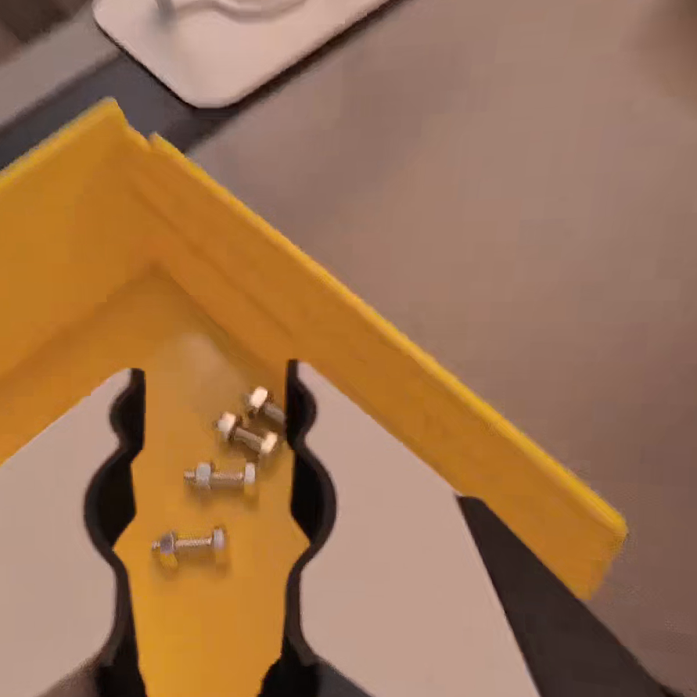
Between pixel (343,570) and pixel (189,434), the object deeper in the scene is pixel (189,434).
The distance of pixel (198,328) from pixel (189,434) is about 6.6cm.
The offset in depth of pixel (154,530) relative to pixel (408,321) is -6.8cm.
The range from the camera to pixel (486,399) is 34.2cm.
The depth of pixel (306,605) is 7.4cm.
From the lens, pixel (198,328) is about 35.7cm away.
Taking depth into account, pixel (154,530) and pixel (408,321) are 17.7cm apart.
